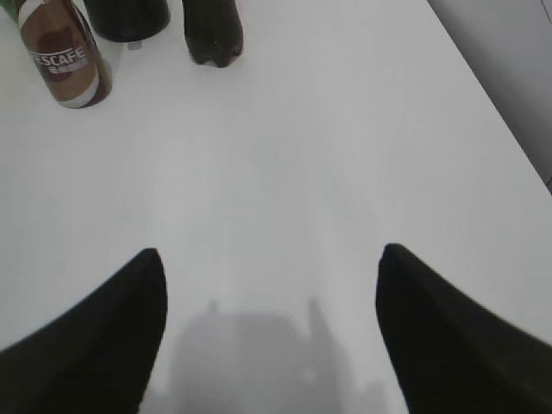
Input: How should I move, left or right, to get my gripper in line with the bottle at pixel 56,34? Tell me briefly.
Output: My answer: left.
Input: How far forward along the gripper's pointing direction does the bottle at pixel 56,34 sit relative to the gripper's fingertips? Tell me briefly.
Output: About 0.246 m.
Input: To aim straight at the bottle at pixel 56,34, how far up or down in the end effector's frame should the gripper travel? Answer in a sentence.
Output: I'd say 0.048 m up.
